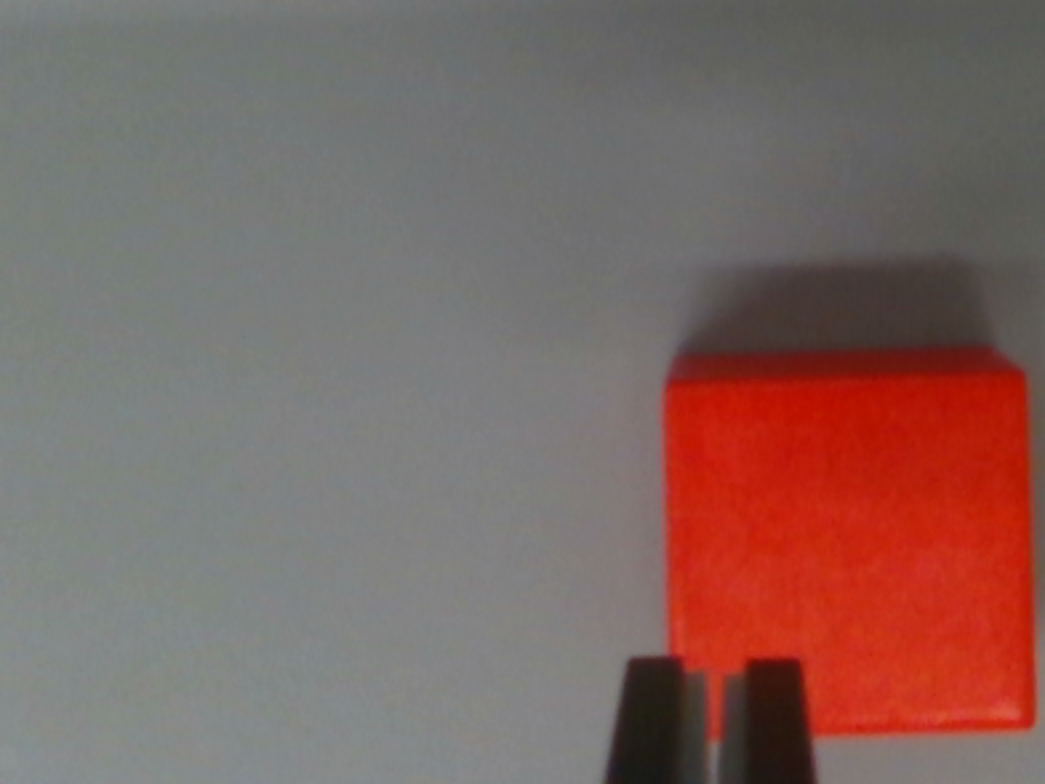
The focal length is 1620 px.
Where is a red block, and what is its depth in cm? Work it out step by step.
Position in the image: (849, 489)
Edge pixels: (845, 354), (854, 730)
Size in pixels = √((854 - 845)² + (730 - 354)²) = 376 px
True size ≈ 4.6 cm
Depth = focal length · true size / size in pixels = 1620 · 4.6 / 376 = 19.8 cm
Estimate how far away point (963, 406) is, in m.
0.200
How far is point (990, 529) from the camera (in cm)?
20.1
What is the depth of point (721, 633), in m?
0.200
